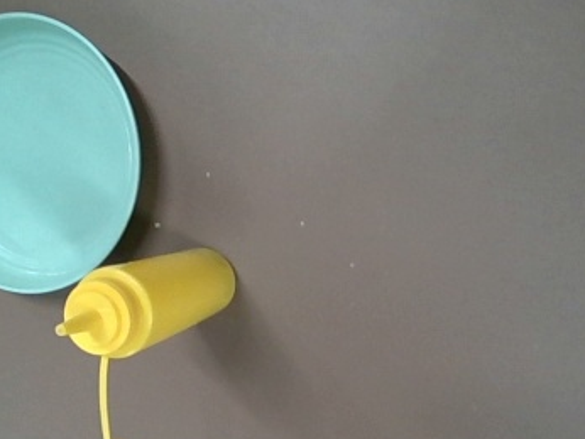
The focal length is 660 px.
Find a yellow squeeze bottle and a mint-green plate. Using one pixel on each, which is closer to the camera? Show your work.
Yellow squeeze bottle: pixel (132, 304), depth ≈ 33.6 cm
Mint-green plate: pixel (22, 130), depth ≈ 48.9 cm
Compare the depths: 33.6 < 48.9
Closer: yellow squeeze bottle
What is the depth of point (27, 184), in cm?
49.6
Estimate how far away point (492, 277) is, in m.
0.40
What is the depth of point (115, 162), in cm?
46.5
